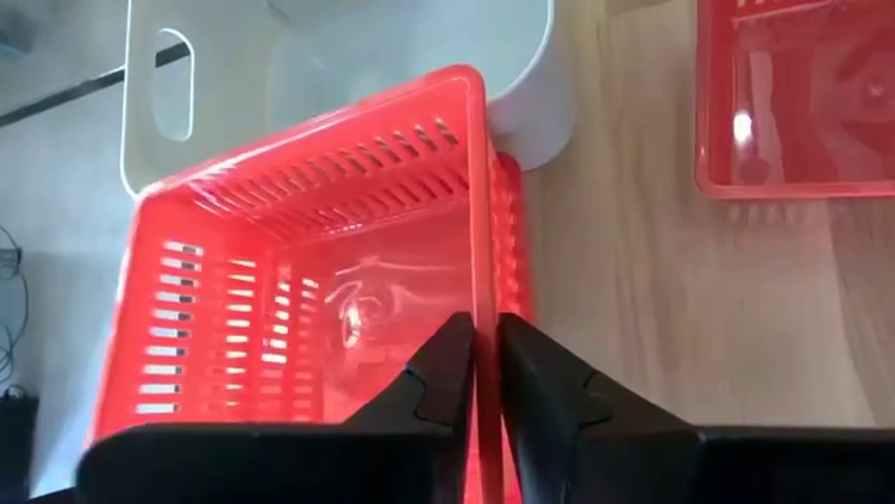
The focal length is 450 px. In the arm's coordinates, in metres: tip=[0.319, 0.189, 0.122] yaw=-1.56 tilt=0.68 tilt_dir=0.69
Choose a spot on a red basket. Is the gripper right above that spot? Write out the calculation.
Red basket: pixel (322, 266)
Going straight down, the gripper lands at: (594, 332)
Offset right in the image ≈ -0.110 m
Offset up in the image ≈ 0.032 m
Image right, in the arm's axes = (cos(yaw), sin(yaw)) = (cos(-1.56), sin(-1.56)) = (0.011, -1.000)
Image up, in the arm's axes = (-sin(yaw), cos(yaw)) = (1.000, 0.011)
Move = offset right · image right + offset up · image up = -0.110 · (0.011, -1.000) + 0.032 · (1.000, 0.011) = (0.031, 0.110) m
Goal = tip + move = (0.319, 0.189) + (0.031, 0.110) = (0.350, 0.299) m
Length of the move = √(0.031² + 0.110²) = 0.114 m
Lined up (within 0.02 m)? 0.114 ≥ 0.02, so no
